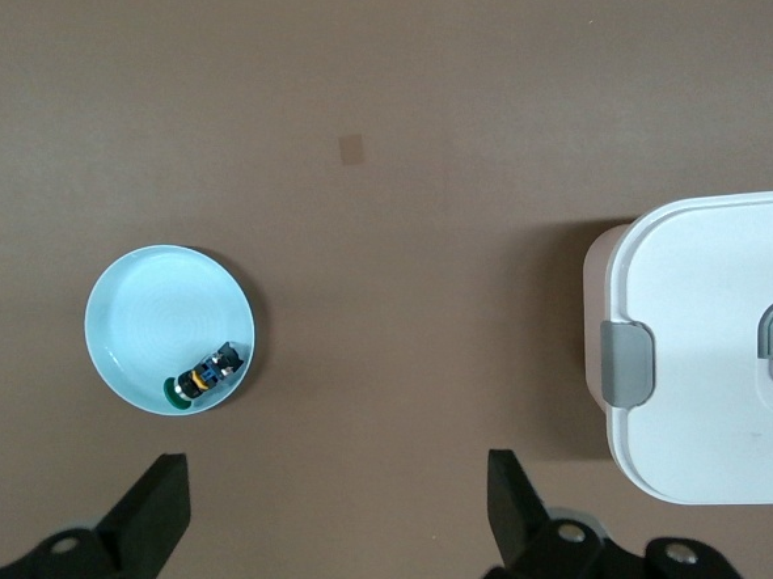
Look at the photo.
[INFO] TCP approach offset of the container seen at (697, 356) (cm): 21.3
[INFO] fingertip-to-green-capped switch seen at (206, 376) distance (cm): 39.1
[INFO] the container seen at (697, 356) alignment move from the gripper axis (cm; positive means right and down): +25.3, +2.2
